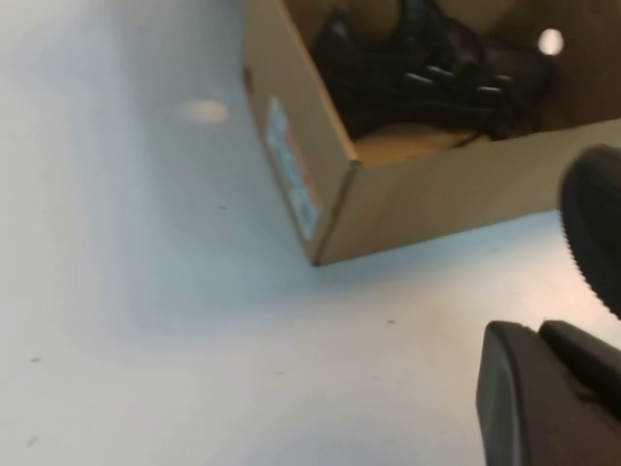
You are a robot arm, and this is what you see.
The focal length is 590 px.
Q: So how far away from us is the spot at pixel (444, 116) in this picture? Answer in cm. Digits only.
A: 53.5
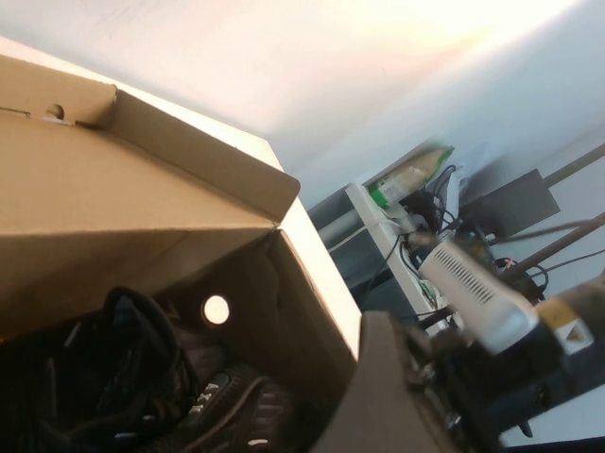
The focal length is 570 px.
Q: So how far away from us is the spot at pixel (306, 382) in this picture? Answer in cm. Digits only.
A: 47.1
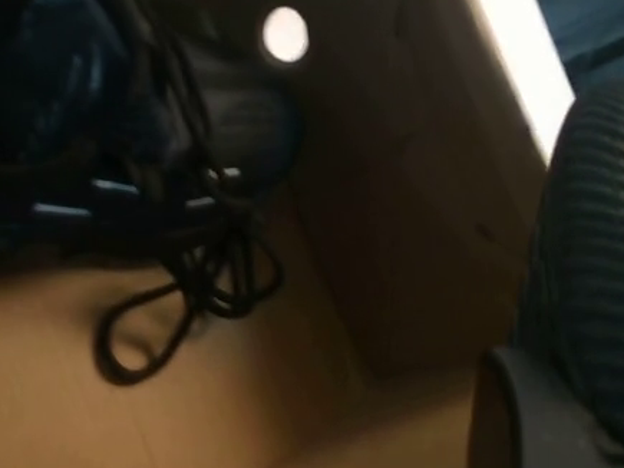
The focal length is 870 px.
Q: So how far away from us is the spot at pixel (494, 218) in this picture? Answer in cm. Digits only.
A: 37.6
